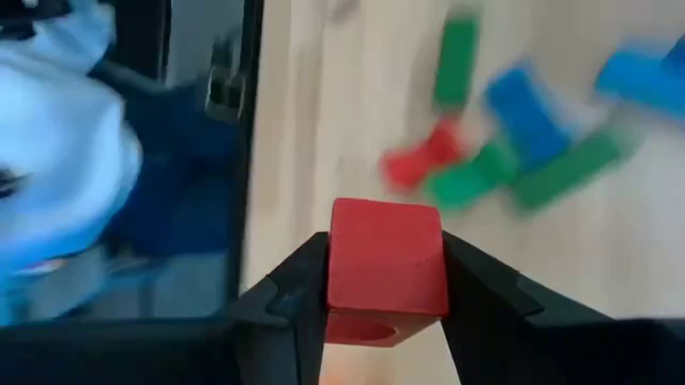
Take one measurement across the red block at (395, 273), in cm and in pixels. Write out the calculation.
Physical span ≈ 3.0 cm
Edges: (328, 270), (446, 276)
Span in the image = sqrt((446 - 328)^2 + (276 - 270)^2) = 118 px
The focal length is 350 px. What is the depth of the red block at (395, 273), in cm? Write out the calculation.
Depth = focal length * physical span / span in the image = 350 * 3.0 / 118 = 8.9 cm
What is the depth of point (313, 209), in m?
0.349
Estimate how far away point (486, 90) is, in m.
0.239
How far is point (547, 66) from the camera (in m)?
0.243
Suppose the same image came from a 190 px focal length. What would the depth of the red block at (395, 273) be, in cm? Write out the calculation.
Depth = focal length * physical span / span in the image = 190 * 3.0 / 118 = 4.8 cm
